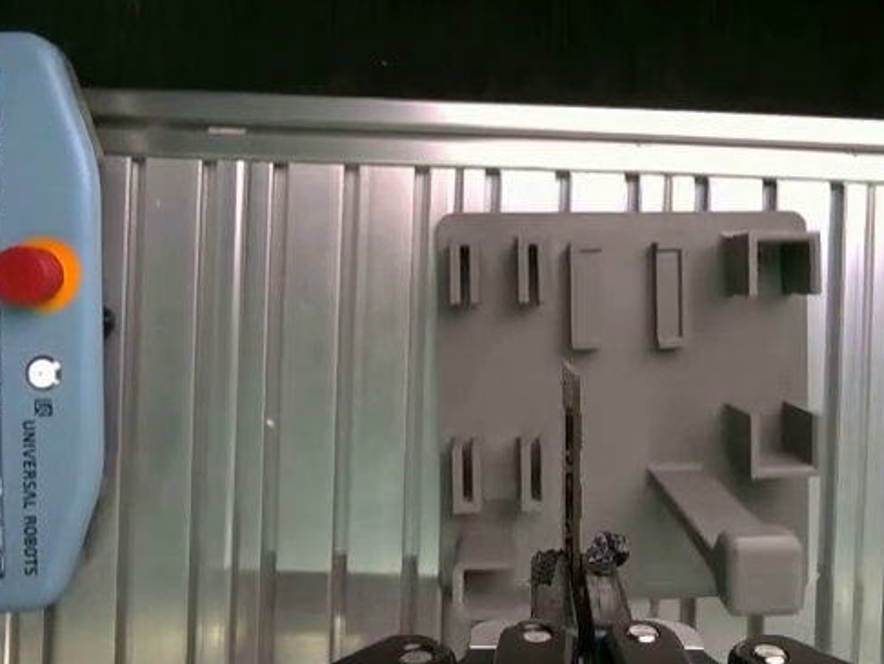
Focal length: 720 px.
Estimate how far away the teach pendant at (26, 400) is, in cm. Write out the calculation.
Real span ≈ 29.0 cm
Edges: (26, 33), (26, 608)
Span in the image = 608 − 33 = 575 px
Distance = focal length × real span ÷ span in the image = 720 × 29.0 ÷ 575 = 36.3 cm
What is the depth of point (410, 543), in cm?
40.3
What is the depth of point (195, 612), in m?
0.399
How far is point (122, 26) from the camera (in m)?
1.149
